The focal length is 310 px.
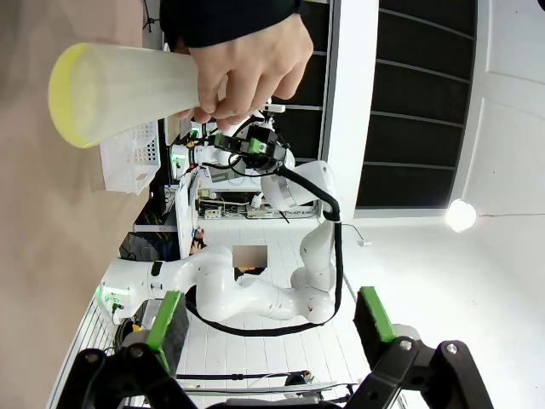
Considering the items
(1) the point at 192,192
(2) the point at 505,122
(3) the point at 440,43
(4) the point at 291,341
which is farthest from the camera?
(3) the point at 440,43

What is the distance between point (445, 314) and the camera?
125.28 inches

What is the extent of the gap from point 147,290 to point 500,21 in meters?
5.673

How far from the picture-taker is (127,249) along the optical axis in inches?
95.53

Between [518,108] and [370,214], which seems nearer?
[518,108]

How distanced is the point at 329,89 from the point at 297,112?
68.1 centimetres

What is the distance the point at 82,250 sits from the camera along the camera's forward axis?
1.505ft

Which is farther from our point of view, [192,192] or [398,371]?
[192,192]

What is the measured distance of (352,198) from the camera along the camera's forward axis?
17.459 ft

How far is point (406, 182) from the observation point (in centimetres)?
526.3

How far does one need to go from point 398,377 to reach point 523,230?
4.963 meters

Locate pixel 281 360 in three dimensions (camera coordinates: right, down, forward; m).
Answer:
(0.103, 1.505, 2.850)

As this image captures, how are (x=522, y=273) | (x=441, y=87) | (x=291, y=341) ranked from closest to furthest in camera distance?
(x=291, y=341)
(x=522, y=273)
(x=441, y=87)

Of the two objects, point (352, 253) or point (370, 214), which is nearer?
point (352, 253)

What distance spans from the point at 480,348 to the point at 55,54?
154.49 inches

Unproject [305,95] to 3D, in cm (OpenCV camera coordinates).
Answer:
(56.0, -187.4, 480.0)

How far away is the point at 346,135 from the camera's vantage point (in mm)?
4764

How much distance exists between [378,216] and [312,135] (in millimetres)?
1907

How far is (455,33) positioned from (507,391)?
5.200 meters

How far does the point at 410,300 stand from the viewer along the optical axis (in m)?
3.459

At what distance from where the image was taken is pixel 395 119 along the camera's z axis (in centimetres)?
465.8

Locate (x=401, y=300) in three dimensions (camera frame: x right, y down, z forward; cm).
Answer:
(161.5, 111.6, 347.5)

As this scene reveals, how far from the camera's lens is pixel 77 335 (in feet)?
2.025
